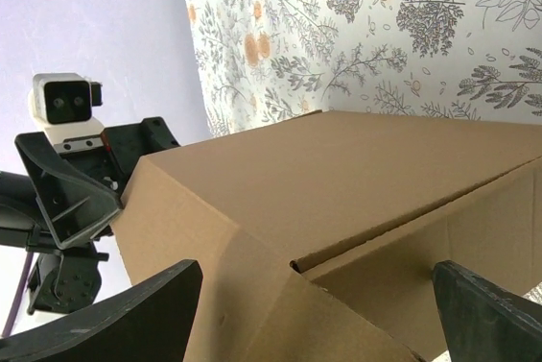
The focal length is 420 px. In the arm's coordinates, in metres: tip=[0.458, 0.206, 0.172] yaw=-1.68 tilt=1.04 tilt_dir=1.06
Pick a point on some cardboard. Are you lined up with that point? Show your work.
Cardboard: at (317, 205)
Going straight down, the gripper lands at: (317, 264)
Error right in the image ≈ -0.016 m
Error up in the image ≈ 0.012 m
Image right, in the arm's axes = (cos(yaw), sin(yaw)) = (cos(-1.68), sin(-1.68)) = (-0.109, -0.994)
Image up, in the arm's axes = (-sin(yaw), cos(yaw)) = (0.994, -0.109)
Move = error right × image right + error up × image up = -0.016 × (-0.109, -0.994) + 0.012 × (0.994, -0.109) = (0.014, 0.015) m
Target = tip + move = (0.458, 0.206) + (0.014, 0.015) = (0.472, 0.221) m
Distance to move = √(0.014² + 0.015²) = 0.021 m
Lined up (within 0.02 m)? 0.021 ≥ 0.02, so no
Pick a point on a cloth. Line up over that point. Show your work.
Cloth: at (537, 50)
Going straight down, the gripper lands at: (317, 264)
Error right in the image ≈ -0.037 m (measured parallel to the ground, though from here the point appears right of the landing spot)
Error up in the image ≈ 0.052 m
Image right, in the arm's axes = (cos(yaw), sin(yaw)) = (cos(-1.68), sin(-1.68)) = (-0.109, -0.994)
Image up, in the arm's axes = (-sin(yaw), cos(yaw)) = (0.994, -0.109)
Move = error right × image right + error up × image up = -0.037 × (-0.109, -0.994) + 0.052 × (0.994, -0.109) = (0.056, 0.031) m
Target = tip + move = (0.458, 0.206) + (0.056, 0.031) = (0.514, 0.237) m
Distance to move = √(0.056² + 0.031²) = 0.064 m
Lined up already (within 0.02 m)? 0.064 ≥ 0.02, so no
